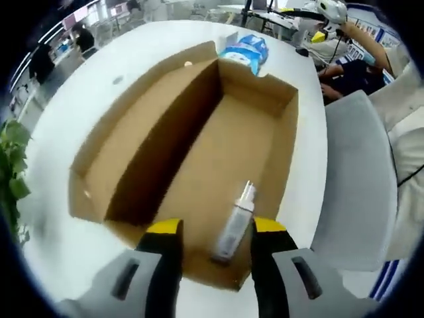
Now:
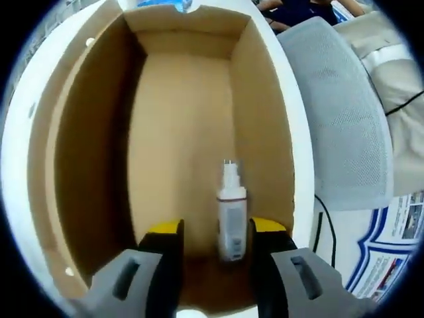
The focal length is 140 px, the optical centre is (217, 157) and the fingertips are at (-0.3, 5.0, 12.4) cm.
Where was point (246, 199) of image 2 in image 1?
[252, 213]
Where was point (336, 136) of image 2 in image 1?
[349, 201]
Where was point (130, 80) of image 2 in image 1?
[205, 111]
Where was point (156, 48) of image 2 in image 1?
[231, 92]
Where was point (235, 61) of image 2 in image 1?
[281, 120]
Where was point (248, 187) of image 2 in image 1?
[257, 206]
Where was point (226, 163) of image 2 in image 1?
[249, 184]
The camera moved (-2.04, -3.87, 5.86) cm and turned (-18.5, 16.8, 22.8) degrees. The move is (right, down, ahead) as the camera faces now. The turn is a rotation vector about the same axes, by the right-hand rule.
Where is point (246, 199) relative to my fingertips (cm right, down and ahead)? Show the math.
Match in image 1: (252, 213)
Lens distortion: small
Corrected for the turn = (252, 213) rotated by (18.5, -16.8, -22.8) degrees = (219, 156)
Disparity in y = 156 - 199 = -43 px
Pixels from centre = 156 - 157 = -1 px
Depth = (focal length · move down - pixels from centre · move ahead) / disparity = (140 · (-3.87) - (-1) · 5.86) / (-43) = (-541.8 - (-5.86)) / (-43) = -535.94 / (-43) = 12.5 cm
Right of the camera ≈ 2.8 cm
Down from the camera ≈ 3.9 cm
From the fingertips = (right, down, depth) - fingertips = (2.8, 3.9, 12.5) - (-0.3, 5.0, 12.4) = (3.1, -1.1, 0.1) cm
Between the fingers? maybe
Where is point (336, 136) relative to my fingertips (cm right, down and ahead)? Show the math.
Match in image 1: (349, 201)
Lens distortion: too large to triangulate
Depth ≈ 19.7 cm
Right of the camera ≈ 23.2 cm
Down from the camera ≈ -4.1 cm
From the fingertips = (right, down, depth) - fingertips = (23.2, -4.1, 19.7) - (-0.3, 5.0, 12.4) = (23.5, -9.1, 7.3) cm
Between the fingers? no
